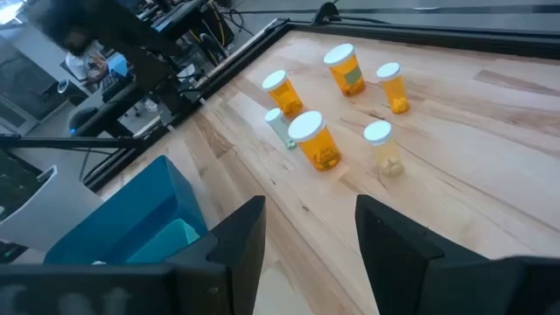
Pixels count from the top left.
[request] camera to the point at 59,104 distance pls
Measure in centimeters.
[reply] 434.1 cm
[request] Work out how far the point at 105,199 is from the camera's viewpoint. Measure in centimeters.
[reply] 69.0 cm
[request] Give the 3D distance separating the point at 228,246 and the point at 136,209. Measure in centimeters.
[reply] 51.7 cm
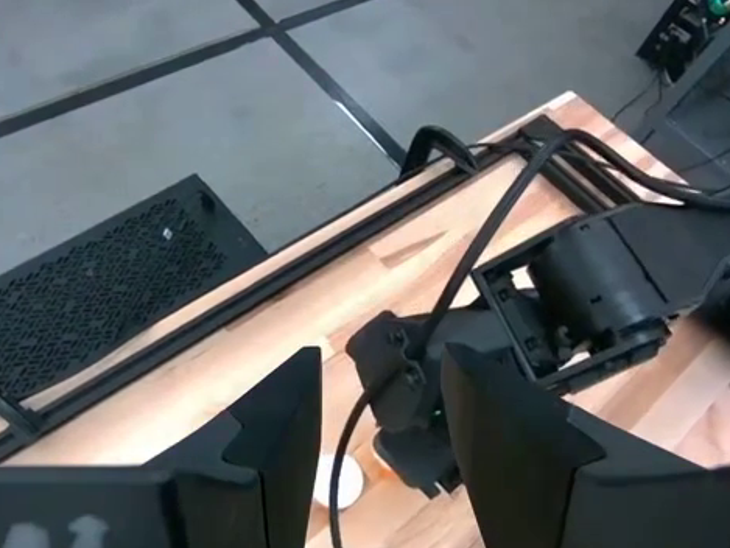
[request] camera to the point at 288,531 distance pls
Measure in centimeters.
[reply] 7.1 cm
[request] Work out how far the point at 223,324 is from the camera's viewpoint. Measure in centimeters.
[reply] 54.5 cm
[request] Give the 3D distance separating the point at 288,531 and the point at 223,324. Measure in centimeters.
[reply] 49.6 cm
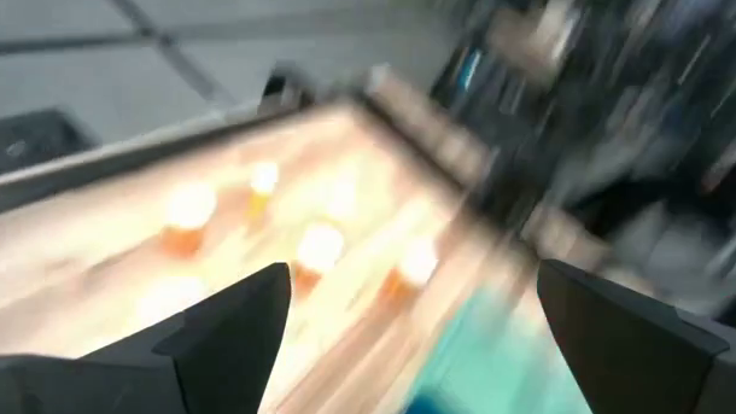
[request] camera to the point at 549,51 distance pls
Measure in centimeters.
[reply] 176.7 cm
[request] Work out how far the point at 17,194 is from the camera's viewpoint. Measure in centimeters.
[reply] 40.0 cm
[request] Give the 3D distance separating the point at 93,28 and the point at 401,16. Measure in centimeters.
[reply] 256.7 cm
